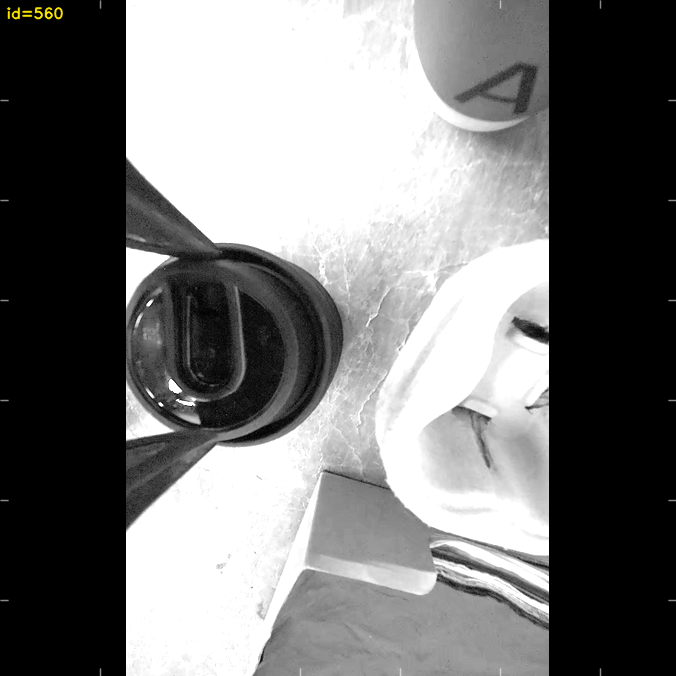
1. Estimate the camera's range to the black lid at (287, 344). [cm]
9 cm.
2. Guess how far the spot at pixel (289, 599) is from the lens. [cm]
Roughly 13 cm.
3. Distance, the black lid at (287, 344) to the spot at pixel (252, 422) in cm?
Close to 3 cm.
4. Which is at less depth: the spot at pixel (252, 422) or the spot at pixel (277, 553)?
That would be the spot at pixel (252, 422).
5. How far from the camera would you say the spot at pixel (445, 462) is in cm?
Looks like 10 cm.
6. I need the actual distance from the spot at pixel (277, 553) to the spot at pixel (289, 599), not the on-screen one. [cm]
About 8 cm.
